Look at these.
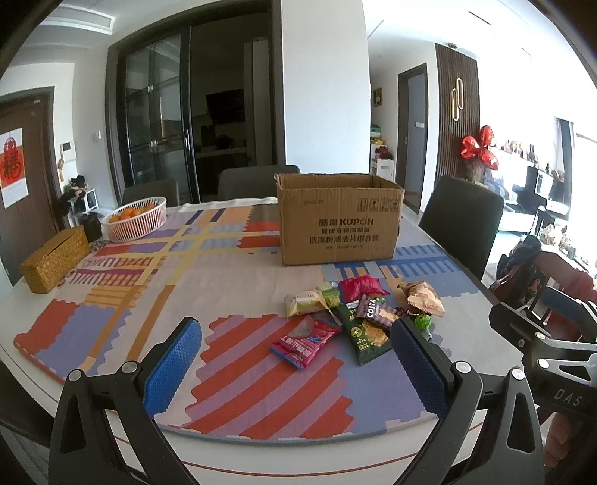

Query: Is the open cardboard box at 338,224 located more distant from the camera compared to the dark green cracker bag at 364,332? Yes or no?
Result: Yes.
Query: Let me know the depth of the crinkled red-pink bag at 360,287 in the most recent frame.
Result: 13.5 inches.
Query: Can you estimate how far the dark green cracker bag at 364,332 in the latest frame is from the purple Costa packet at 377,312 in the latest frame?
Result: 1.3 inches.
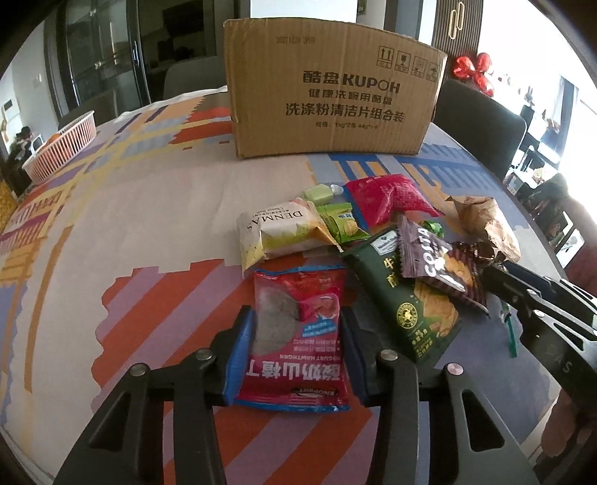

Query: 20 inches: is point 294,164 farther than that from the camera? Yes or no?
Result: No.
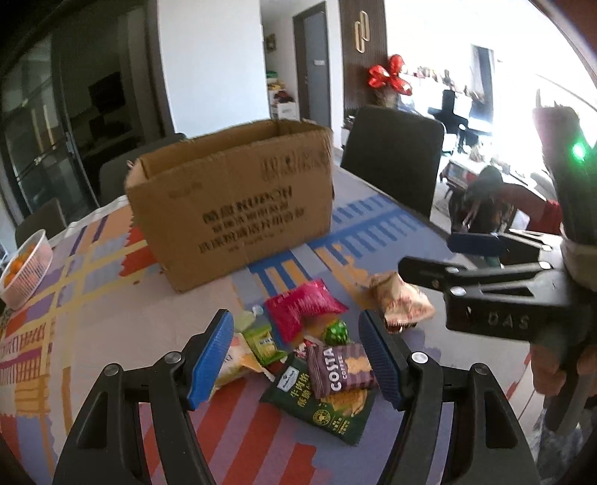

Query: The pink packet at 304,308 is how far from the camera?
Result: 8.4 inches.
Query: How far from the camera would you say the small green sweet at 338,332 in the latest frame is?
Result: 7.6 inches.
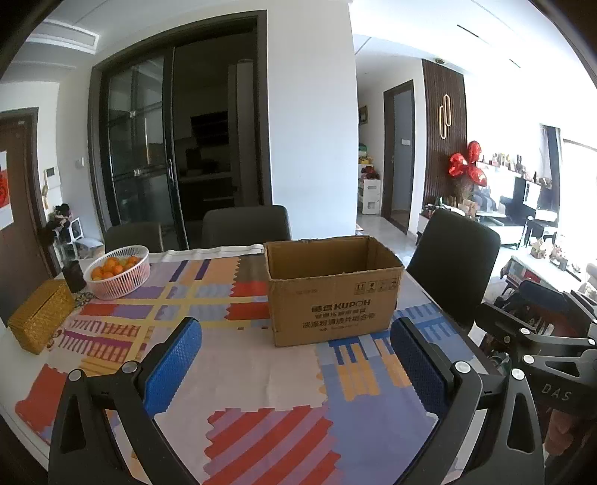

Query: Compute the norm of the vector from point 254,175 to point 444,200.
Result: 85.8 inches.
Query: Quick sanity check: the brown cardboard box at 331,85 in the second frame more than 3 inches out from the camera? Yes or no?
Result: Yes.
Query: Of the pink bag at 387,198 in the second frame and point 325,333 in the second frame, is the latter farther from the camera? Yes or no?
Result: No.
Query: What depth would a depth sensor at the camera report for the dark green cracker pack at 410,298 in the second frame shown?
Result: 4.3 inches.
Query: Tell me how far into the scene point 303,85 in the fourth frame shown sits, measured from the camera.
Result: 47.1 inches.
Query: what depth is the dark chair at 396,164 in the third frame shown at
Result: 26.7 inches.
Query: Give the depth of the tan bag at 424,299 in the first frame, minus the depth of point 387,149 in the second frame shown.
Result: 2.0 inches.
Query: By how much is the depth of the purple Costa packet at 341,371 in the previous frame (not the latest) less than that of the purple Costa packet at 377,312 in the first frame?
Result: 4.8 inches.
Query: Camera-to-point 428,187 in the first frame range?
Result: 95.0 inches.
